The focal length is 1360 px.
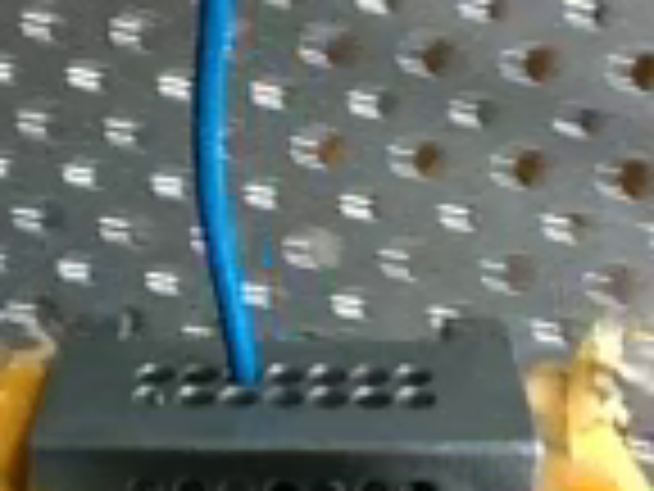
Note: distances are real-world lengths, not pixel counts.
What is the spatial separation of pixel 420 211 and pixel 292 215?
26mm

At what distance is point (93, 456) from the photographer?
11.4cm

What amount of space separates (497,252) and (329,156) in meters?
0.039

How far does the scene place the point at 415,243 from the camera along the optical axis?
0.271 metres

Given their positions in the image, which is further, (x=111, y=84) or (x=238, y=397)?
(x=111, y=84)

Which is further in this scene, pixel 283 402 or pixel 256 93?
pixel 256 93

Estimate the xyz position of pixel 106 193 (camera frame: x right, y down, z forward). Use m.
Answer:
(-0.046, -0.011, 0.285)

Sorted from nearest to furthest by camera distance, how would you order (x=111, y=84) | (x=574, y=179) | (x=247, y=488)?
(x=247, y=488), (x=574, y=179), (x=111, y=84)

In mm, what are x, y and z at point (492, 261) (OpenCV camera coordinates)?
(33, 3, 268)

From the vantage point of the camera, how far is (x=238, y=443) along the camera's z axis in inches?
4.45

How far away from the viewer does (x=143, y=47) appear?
11.10 inches

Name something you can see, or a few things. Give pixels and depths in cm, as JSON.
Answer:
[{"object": "connector", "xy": [270, 397], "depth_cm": 11.9}]

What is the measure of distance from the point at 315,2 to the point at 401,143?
0.108 feet

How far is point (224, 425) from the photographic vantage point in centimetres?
11.6

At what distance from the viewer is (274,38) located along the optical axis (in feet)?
0.904

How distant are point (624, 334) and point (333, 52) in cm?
8.0

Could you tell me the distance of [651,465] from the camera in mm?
262

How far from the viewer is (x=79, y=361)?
0.413 feet
